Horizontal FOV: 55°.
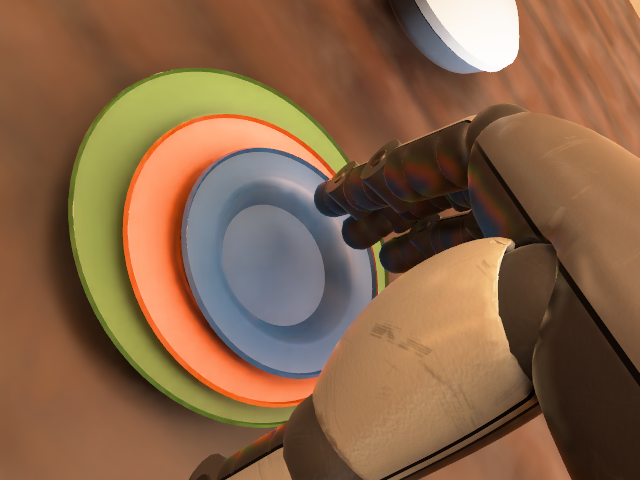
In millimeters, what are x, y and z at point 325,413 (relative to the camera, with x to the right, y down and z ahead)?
(1, 25, 88)

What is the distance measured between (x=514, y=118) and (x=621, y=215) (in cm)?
3.8

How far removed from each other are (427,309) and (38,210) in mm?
131

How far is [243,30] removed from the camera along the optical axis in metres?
0.246

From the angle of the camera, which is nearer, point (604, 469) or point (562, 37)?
point (604, 469)

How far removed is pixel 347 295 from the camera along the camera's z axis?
0.207 meters

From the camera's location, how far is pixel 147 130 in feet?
0.608

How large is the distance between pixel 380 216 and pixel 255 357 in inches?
2.15

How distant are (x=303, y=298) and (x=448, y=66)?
0.564ft

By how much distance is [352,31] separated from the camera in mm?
296

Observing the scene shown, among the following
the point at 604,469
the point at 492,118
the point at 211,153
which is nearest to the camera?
the point at 604,469

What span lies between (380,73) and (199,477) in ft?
0.762

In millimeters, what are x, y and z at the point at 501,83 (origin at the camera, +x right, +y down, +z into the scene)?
(114, -98, 384)

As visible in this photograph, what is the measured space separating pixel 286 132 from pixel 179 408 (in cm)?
9.9

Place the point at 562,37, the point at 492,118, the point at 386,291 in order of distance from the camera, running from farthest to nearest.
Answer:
the point at 562,37 > the point at 492,118 > the point at 386,291

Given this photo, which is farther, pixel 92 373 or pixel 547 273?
pixel 92 373

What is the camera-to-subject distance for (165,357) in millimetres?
166

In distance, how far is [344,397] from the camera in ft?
0.280

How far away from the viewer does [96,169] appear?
0.557 feet

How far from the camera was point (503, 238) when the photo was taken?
8.2 centimetres

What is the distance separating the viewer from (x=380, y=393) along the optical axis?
81 millimetres

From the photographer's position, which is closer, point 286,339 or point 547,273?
point 547,273

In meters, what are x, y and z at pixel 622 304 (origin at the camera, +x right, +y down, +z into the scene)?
(0.031, 0.007, 0.063)
